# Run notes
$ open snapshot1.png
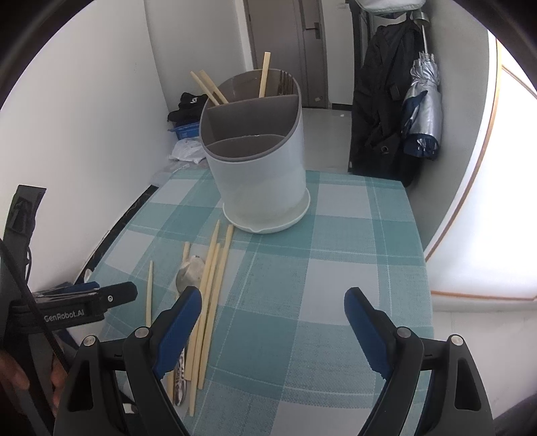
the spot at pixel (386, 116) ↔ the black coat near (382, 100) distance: 3 centimetres
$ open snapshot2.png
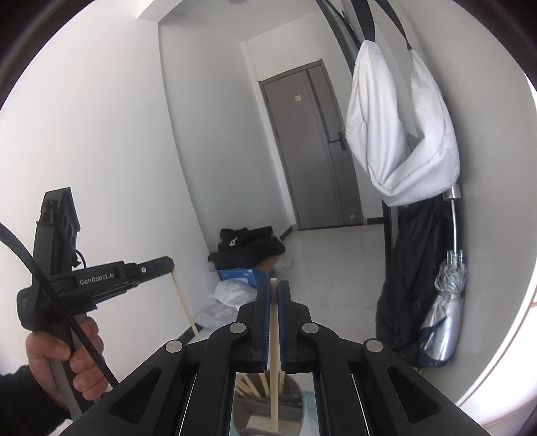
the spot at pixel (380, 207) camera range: 214 centimetres
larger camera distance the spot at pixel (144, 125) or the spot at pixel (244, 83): the spot at pixel (244, 83)
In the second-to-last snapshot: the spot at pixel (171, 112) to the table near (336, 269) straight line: 138 centimetres
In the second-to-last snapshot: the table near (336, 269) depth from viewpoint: 20 centimetres
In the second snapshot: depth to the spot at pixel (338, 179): 224 centimetres
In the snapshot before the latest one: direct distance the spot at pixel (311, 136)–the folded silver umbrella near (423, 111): 133 centimetres
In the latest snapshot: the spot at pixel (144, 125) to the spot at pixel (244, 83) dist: 156 centimetres
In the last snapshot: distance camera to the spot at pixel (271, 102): 218 centimetres
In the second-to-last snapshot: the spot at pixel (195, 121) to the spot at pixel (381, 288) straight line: 128 centimetres
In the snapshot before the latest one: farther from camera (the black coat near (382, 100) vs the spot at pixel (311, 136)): the spot at pixel (311, 136)
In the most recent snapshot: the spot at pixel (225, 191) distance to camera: 166 centimetres
